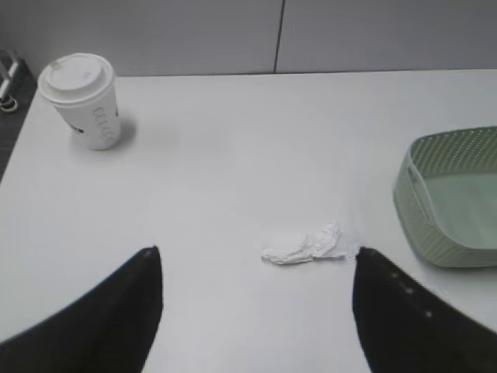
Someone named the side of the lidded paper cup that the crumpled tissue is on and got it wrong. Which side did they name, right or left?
Left
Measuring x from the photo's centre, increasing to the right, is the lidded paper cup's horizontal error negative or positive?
Negative
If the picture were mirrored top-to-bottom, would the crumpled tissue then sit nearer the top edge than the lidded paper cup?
Yes
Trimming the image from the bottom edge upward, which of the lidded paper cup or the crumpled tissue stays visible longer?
The lidded paper cup
